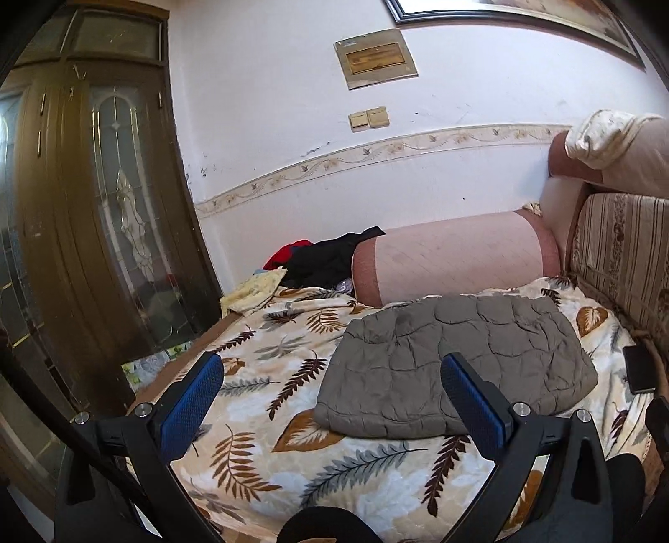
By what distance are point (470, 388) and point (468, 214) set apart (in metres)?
1.120

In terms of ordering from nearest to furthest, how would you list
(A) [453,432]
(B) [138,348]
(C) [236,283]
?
(A) [453,432], (B) [138,348], (C) [236,283]

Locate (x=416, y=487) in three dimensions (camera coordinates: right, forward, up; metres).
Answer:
(0.125, 0.276, -0.312)

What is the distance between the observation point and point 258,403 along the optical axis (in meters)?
0.537

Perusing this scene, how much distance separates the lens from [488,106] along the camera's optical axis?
783 mm

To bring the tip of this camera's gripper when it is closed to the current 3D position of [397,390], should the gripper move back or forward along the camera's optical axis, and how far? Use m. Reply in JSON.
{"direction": "forward", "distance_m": 0.264}

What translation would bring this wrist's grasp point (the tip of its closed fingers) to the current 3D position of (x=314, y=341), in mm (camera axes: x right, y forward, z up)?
(-56, 630, -152)

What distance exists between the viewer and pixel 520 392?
0.300 m

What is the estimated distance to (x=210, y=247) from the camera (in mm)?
1399

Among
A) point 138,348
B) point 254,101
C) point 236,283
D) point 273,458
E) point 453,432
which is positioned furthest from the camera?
point 236,283

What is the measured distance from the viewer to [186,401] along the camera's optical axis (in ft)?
0.249

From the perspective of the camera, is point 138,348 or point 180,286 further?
point 180,286

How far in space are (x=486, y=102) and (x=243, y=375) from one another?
1401 millimetres

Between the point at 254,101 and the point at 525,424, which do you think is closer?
the point at 525,424

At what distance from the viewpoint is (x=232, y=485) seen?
32.4 centimetres

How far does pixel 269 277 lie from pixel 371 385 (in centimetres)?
82.0

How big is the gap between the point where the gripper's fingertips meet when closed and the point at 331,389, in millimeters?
352

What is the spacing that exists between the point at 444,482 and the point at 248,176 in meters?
1.423

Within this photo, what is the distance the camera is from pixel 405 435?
0.350 m

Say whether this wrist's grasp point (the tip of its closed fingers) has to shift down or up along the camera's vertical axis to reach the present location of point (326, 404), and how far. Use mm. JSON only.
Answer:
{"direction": "down", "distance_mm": 186}

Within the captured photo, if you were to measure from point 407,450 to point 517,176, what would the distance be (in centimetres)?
113.9

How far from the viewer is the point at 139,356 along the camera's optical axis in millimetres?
906

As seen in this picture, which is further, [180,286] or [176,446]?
[180,286]

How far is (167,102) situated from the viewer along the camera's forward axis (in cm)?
103.0

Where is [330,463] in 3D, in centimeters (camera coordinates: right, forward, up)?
(-0.5, 35.5, -31.2)

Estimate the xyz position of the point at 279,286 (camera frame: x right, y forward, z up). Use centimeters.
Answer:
(-23.3, 111.6, -3.2)

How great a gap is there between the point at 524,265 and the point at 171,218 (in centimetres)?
162.3
